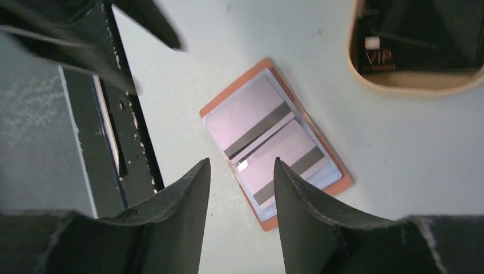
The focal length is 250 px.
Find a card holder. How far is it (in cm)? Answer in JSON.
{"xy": [259, 132], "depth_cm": 25.8}
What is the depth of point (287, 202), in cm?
10.1
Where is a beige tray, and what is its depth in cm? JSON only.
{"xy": [449, 85], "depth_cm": 19.0}
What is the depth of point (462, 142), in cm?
20.2
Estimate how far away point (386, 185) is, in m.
0.222
